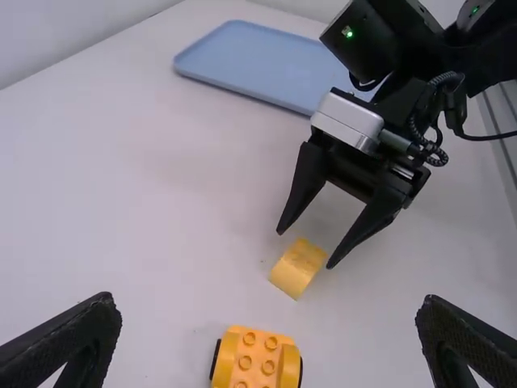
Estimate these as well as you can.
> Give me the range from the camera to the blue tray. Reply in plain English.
Approximately 551 mm.
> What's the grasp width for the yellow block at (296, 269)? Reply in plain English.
About 31 mm across.
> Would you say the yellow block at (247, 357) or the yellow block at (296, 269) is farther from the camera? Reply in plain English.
The yellow block at (296, 269) is deeper.
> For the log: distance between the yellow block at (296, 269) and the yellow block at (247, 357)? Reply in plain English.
Close to 81 mm.
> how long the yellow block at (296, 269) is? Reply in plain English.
Probably 48 mm.
